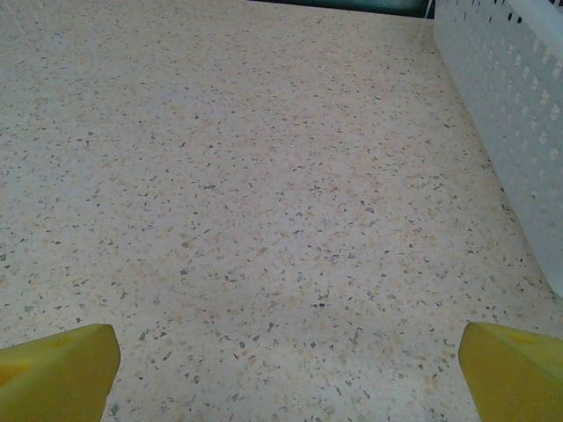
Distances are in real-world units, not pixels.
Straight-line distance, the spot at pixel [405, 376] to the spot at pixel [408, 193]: 11.0 cm.
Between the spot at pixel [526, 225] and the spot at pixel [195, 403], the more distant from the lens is the spot at pixel [526, 225].
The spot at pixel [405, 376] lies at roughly 15.3 cm from the camera.
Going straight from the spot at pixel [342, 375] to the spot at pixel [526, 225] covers 13.1 cm.
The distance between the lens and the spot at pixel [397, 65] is 31.0 cm.
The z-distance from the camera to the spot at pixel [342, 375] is 15.3 cm.
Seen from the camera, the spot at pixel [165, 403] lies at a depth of 14.6 cm.
